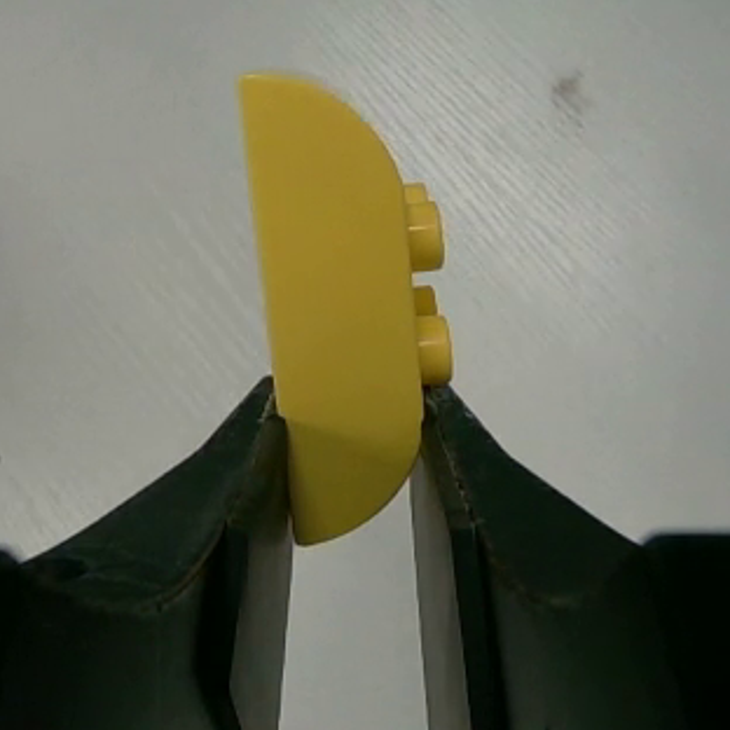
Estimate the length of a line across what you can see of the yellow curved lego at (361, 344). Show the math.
Real span ≈ 5.6 cm
Edges: (332, 92), (381, 508)
Span in pixels = sqrt((381 - 332)^2 + (508 - 92)^2) = 419 px
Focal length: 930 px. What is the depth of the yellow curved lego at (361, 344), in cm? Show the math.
Depth = focal length * real span / span in pixels = 930 * 5.6 / 419 = 12.4 cm
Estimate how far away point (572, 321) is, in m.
0.301
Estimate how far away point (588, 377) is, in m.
0.296
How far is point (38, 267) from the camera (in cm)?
33.7
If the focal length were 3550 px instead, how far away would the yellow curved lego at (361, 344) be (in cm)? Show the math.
Depth = focal length * real span / span in pixels = 3550 * 5.6 / 419 = 47.4 cm
